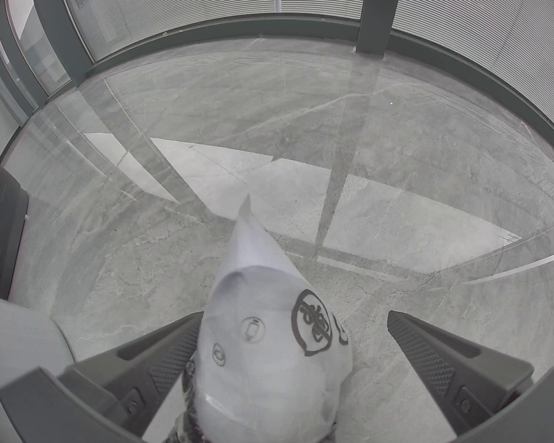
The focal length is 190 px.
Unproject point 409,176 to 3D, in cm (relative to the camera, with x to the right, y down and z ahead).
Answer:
(13.3, -4.6, 15.9)

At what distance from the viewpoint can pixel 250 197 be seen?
0.17 m

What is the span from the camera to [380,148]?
17.6 centimetres

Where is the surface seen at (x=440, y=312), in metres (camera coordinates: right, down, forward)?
(0.127, 0.072, 0.106)

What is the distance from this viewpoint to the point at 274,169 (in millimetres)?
176

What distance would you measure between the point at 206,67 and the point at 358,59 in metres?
0.32

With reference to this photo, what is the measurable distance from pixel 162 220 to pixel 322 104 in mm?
232

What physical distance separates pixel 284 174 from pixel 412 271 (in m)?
0.14

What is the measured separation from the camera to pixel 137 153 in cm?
21.6

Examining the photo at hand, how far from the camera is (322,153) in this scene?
0.18 m

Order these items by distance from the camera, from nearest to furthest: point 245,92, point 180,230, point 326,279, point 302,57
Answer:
1. point 326,279
2. point 180,230
3. point 245,92
4. point 302,57

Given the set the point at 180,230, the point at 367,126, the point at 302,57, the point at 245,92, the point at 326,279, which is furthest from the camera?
the point at 302,57

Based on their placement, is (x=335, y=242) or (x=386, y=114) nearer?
(x=335, y=242)

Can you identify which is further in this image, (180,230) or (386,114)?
(386,114)

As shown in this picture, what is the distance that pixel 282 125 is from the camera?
0.20 m

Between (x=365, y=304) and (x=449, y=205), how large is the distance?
13.5 cm

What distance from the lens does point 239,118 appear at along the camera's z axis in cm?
21.6

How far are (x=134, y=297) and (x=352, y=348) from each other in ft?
0.60

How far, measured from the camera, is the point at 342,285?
127 millimetres

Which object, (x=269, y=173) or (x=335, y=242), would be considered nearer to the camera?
(x=335, y=242)

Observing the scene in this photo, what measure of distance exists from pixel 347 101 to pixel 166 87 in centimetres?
34.8

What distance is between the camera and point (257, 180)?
173 millimetres

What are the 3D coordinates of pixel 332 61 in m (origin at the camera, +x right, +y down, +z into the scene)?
(0.100, -0.311, 0.282)
